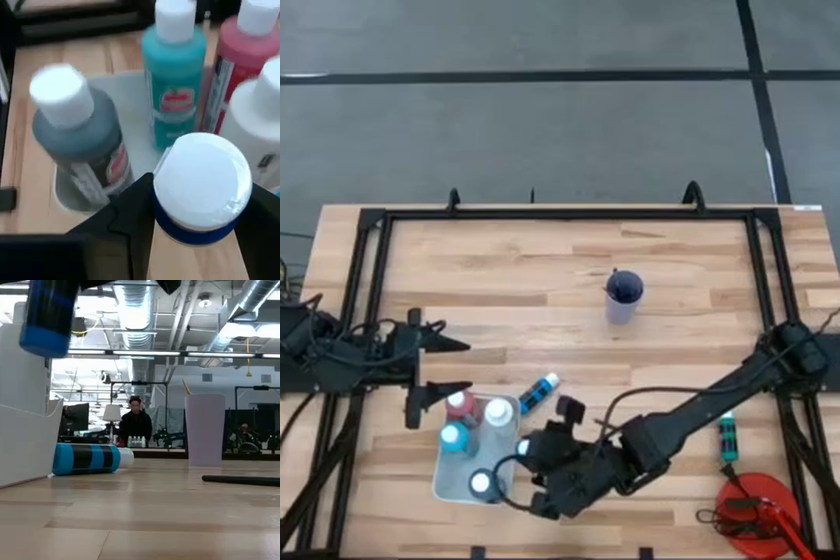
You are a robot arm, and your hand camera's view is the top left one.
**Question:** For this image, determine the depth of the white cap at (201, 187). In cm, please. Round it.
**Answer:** 7 cm

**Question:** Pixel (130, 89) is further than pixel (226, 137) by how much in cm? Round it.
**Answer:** 10 cm

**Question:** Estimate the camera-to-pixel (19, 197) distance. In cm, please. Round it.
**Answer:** 28 cm

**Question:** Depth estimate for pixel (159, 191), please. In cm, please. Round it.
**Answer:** 7 cm

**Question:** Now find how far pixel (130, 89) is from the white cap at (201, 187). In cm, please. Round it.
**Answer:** 21 cm

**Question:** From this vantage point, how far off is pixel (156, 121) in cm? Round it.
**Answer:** 24 cm

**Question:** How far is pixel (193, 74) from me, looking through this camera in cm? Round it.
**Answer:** 19 cm

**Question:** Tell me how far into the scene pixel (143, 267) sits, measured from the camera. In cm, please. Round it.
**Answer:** 8 cm

